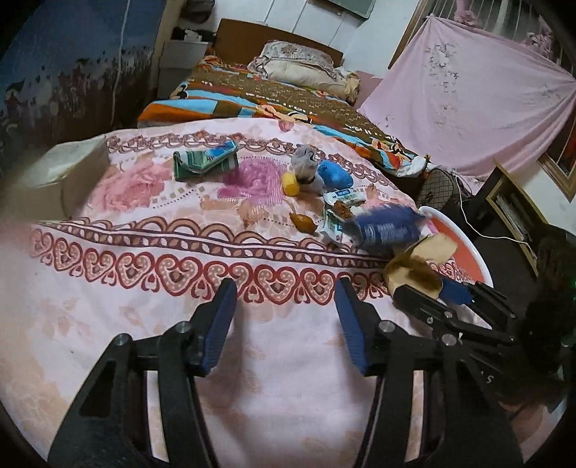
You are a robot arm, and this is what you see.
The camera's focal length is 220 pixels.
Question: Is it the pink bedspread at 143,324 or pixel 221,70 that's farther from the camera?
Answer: pixel 221,70

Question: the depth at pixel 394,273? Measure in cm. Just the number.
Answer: 16.4

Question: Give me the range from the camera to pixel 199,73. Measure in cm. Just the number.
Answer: 106.7

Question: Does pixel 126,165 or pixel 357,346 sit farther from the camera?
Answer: pixel 126,165

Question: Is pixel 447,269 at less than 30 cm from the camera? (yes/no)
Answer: Yes.

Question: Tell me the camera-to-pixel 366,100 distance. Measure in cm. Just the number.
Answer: 157.2

